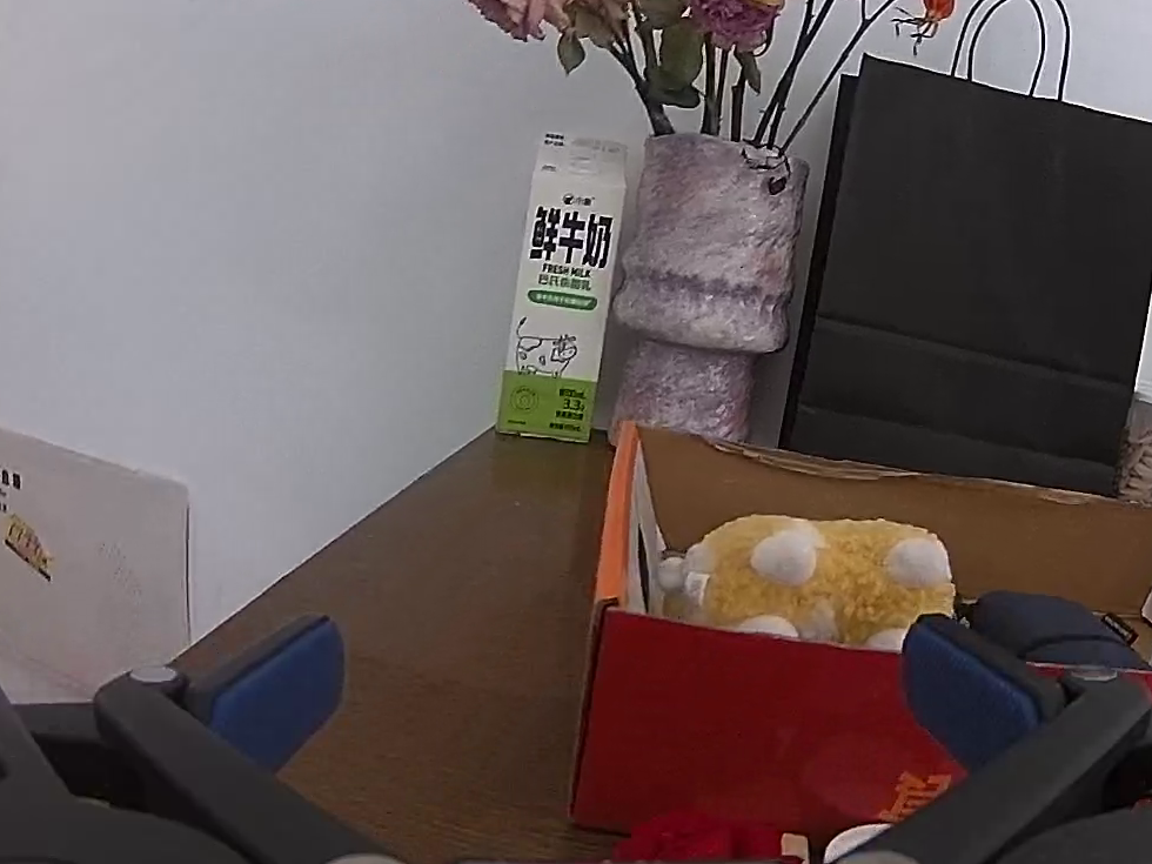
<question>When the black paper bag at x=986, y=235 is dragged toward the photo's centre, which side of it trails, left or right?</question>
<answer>right</answer>
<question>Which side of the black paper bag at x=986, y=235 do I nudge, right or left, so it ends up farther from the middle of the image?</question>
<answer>left</answer>
